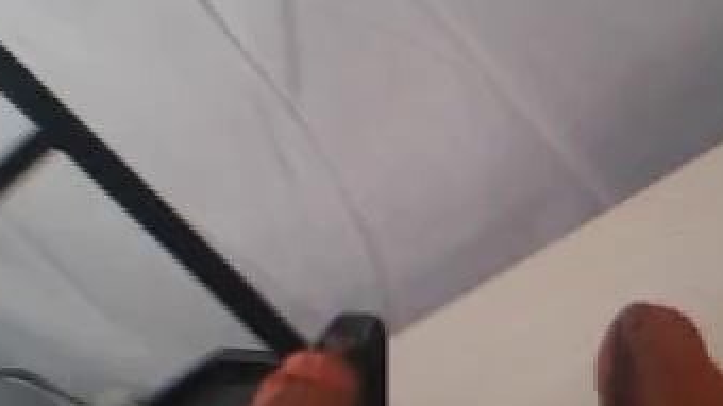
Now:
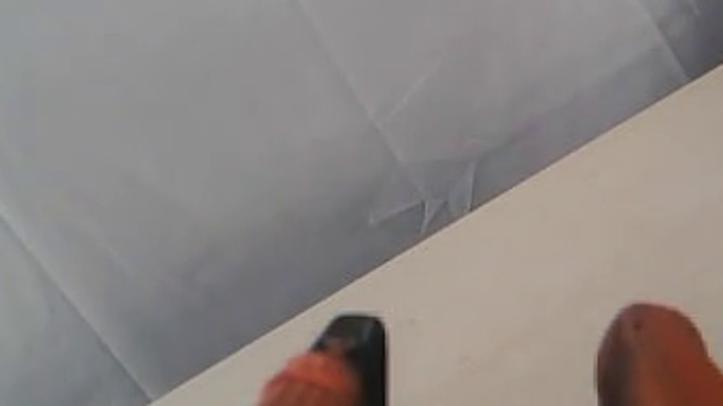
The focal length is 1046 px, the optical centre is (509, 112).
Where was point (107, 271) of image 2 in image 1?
[560, 89]
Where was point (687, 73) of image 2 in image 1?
out of view
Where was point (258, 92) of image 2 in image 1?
out of view
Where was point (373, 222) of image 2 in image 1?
out of view
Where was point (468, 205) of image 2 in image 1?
out of view
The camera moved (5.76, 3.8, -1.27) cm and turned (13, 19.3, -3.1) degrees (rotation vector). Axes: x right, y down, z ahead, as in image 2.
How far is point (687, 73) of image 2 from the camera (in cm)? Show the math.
Same point in image 1: out of view, so can't triangulate
Depth by eye ≈ 79.1 cm
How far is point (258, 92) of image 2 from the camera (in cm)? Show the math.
Same point in image 1: out of view, so can't triangulate
Depth by eye ≈ 71.2 cm
